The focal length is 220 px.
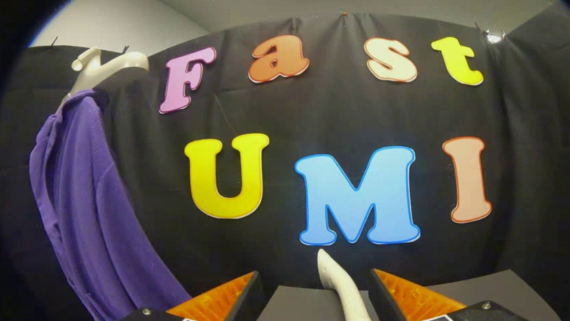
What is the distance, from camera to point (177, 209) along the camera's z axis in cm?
75.7

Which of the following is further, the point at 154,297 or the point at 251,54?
the point at 251,54

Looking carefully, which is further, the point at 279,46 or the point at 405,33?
the point at 279,46

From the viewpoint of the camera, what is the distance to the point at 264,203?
691 mm

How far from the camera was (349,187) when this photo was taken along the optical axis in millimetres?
611

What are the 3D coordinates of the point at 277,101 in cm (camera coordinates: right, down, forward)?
(-2.8, -22.9, 73.3)

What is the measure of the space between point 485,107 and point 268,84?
74.3cm

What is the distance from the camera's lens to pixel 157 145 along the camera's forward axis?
82.5 cm

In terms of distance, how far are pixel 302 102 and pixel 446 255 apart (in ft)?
2.337

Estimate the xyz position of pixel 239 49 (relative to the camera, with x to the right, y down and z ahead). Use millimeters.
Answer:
(-201, -529, 815)

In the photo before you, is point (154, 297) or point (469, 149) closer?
point (154, 297)

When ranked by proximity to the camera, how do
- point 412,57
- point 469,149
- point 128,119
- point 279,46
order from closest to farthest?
point 469,149 < point 412,57 < point 279,46 < point 128,119

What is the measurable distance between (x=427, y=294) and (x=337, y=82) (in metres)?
0.693

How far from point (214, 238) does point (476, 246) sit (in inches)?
34.18

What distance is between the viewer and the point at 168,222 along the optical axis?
0.751 m

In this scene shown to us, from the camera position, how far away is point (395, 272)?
51.9cm

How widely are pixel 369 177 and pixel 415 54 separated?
51.1 centimetres

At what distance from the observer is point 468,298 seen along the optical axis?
0.217m

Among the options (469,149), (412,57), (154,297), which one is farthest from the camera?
(412,57)

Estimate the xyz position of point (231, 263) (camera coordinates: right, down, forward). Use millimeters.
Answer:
(-196, 400, 681)

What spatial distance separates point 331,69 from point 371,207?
0.516 meters

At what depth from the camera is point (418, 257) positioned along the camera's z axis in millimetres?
502

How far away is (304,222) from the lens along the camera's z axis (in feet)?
2.122
